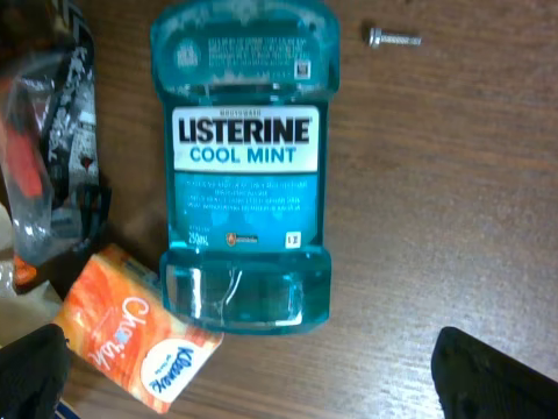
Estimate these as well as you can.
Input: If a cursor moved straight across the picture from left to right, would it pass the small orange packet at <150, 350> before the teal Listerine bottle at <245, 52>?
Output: yes
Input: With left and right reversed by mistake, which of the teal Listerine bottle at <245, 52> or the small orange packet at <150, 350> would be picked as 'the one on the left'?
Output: the teal Listerine bottle
